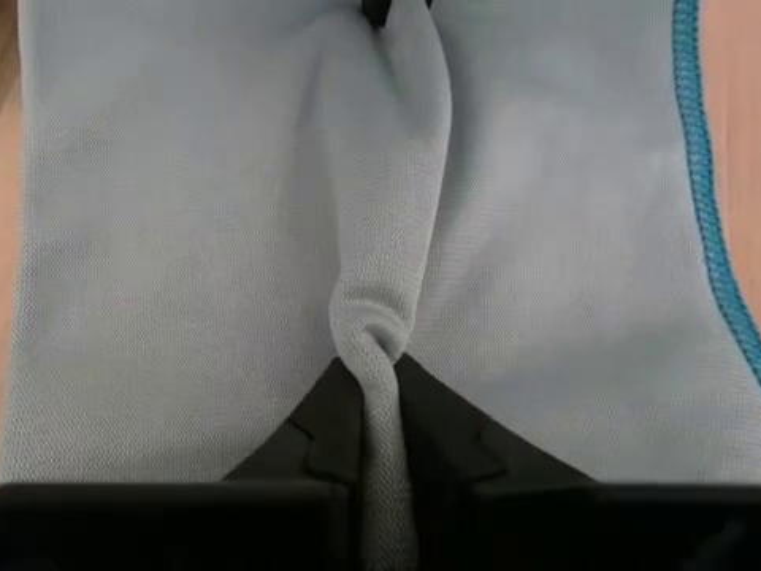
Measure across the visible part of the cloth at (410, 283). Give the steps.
True size ~ 14.0 cm
Endpoints: (19, 283), (733, 283)
Apparent size = 733 - 19 = 714 px
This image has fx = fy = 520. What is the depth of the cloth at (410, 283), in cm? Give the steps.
Depth = focal length * true size / apparent size = 520 * 14.0 / 714 = 10.2 cm
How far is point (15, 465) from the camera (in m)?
0.09
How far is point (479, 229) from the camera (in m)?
0.10
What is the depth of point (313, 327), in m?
0.10
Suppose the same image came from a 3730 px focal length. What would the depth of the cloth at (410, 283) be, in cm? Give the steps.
Depth = focal length * true size / apparent size = 3730 * 14.0 / 714 = 73.1 cm
